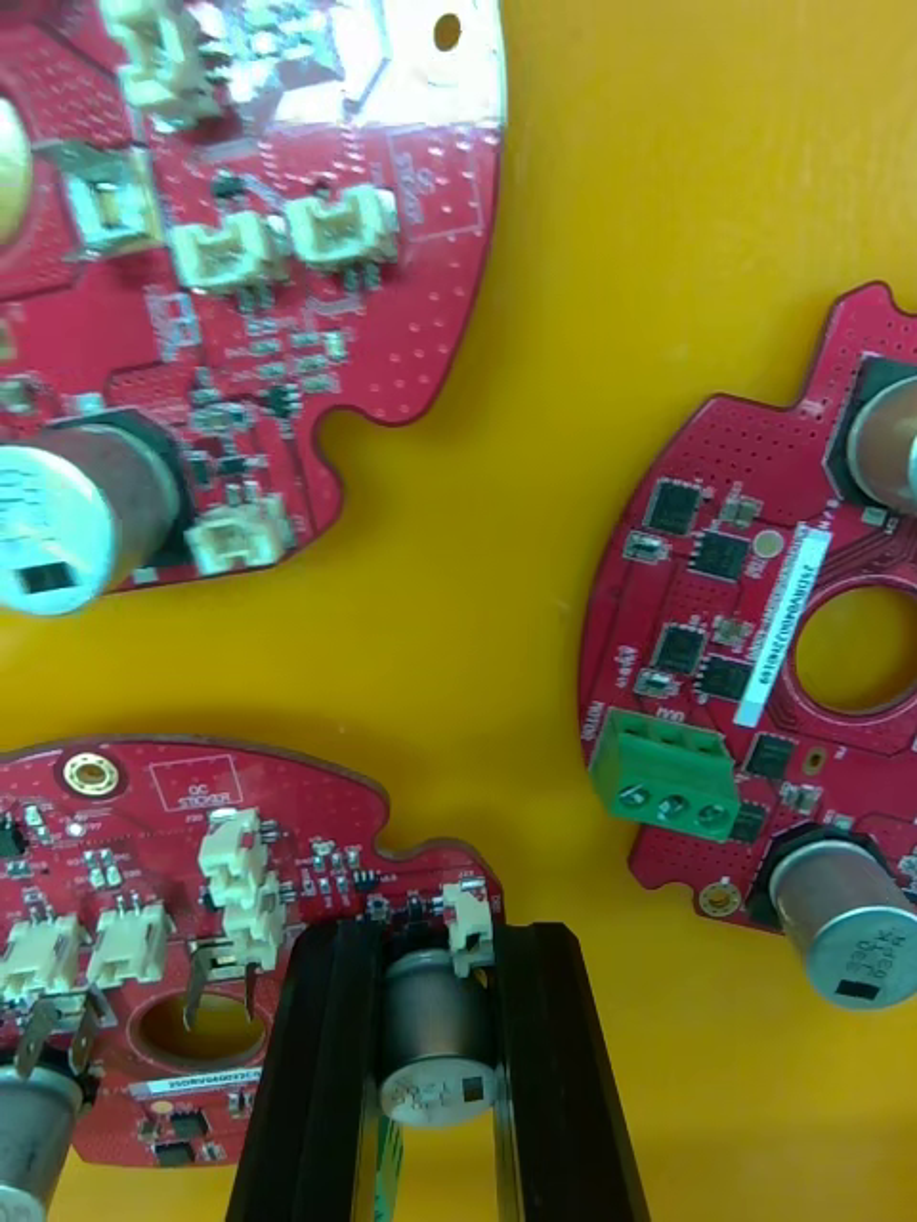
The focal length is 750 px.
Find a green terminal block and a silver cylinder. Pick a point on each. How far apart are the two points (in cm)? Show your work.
Green terminal block: pixel (667, 768), depth ≈ 9.3 cm
Silver cylinder: pixel (436, 1049), depth ≈ 8.7 cm
Gap across the image ≈ 4.3 cm
Depth gap = 9.3 - 8.7 = 0.6 cm
Straight-line distance = √(gap across the image² + depth gap²) = √(4.3² + 0.6²) = 4.3 cm
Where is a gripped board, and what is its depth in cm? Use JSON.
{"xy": [136, 936], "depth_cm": 9.6}
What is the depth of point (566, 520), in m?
0.10
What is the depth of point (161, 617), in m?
0.10
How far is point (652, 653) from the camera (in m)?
0.10
